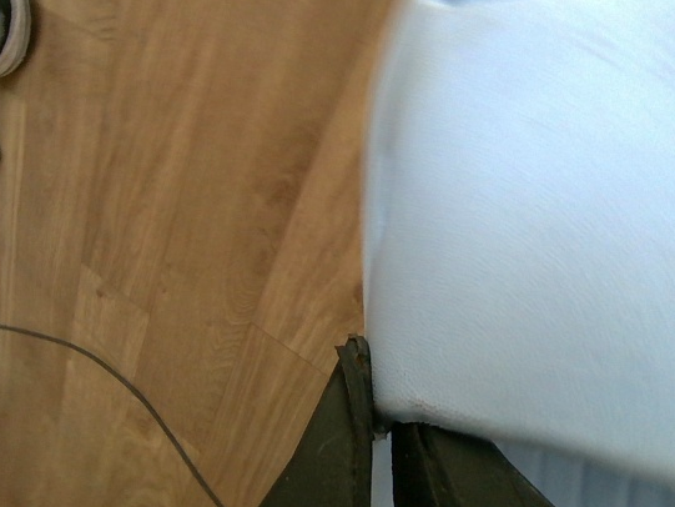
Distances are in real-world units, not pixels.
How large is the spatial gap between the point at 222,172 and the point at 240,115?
0.05 meters

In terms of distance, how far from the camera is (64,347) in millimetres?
652

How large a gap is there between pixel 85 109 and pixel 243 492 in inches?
16.83

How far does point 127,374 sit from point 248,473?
0.589 ft

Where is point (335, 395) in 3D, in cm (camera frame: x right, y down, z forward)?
(0.0, 2.2, 7.6)

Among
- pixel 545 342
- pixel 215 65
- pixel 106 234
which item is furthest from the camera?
pixel 106 234

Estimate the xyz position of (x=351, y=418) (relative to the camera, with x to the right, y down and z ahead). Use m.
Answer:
(0.002, 0.024, 0.073)

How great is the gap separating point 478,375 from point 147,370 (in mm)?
538

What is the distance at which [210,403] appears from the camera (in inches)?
20.10

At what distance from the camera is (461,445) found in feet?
0.23

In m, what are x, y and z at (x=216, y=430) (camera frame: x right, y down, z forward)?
(-0.125, 0.183, 0.514)

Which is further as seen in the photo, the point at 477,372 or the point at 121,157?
the point at 121,157

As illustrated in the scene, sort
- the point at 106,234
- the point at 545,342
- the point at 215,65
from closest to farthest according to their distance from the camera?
1. the point at 545,342
2. the point at 215,65
3. the point at 106,234

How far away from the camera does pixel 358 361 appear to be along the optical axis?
8.0cm

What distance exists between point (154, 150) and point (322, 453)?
0.46 metres

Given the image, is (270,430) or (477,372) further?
(270,430)

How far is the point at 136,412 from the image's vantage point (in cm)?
60.5

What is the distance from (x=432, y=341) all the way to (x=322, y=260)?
329 millimetres

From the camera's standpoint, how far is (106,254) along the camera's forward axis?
0.54 meters

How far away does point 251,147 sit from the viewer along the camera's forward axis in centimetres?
41.5

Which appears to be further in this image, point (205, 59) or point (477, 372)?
point (205, 59)

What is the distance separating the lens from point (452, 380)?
0.07 meters

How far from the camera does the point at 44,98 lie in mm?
531
